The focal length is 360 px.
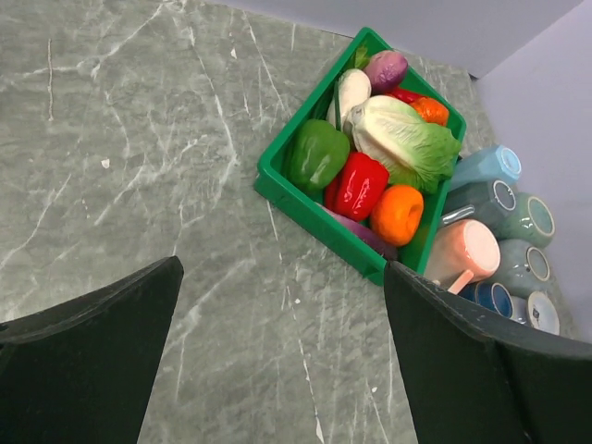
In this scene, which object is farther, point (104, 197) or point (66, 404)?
point (104, 197)

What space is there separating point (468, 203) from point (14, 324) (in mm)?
542

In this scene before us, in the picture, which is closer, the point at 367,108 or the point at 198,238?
the point at 198,238

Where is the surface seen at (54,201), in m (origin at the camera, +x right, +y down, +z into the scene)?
(-0.229, -0.022, 0.341)

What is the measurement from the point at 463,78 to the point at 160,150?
72.8cm

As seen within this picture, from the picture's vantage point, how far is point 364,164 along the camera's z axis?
45.9 centimetres

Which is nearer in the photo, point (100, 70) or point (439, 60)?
point (100, 70)

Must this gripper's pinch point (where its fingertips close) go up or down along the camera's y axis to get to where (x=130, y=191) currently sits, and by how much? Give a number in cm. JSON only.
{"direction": "up", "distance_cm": 5.2}

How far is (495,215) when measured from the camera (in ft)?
1.659

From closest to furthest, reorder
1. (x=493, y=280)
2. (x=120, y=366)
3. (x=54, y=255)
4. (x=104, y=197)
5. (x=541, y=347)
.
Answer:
(x=541, y=347) → (x=120, y=366) → (x=54, y=255) → (x=104, y=197) → (x=493, y=280)

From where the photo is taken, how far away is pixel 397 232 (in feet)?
1.529

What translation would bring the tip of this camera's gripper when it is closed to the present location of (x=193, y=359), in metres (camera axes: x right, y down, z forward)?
(-0.092, 0.114, 0.202)

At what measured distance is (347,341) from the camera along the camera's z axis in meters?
0.439

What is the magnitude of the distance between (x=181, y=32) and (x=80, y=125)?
20.0 cm

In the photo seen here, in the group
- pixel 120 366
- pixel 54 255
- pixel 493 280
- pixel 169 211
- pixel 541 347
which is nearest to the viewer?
pixel 541 347

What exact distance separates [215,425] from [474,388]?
1.080ft

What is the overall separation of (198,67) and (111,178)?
0.200 m

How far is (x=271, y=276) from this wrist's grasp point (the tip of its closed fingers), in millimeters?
276

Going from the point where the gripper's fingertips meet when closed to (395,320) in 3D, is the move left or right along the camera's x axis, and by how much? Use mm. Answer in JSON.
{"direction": "right", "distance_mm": 42}

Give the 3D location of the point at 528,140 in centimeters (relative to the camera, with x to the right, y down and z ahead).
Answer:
(51.3, -18.5, 78.6)

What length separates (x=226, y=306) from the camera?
1.260ft

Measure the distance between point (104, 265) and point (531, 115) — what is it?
866 mm

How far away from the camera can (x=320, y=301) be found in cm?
44.0

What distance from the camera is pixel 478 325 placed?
8.1 cm

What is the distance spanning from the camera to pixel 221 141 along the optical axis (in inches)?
17.81

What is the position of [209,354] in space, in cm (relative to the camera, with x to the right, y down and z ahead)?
(-8.5, 13.0, 35.9)

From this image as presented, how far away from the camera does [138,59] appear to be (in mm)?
437
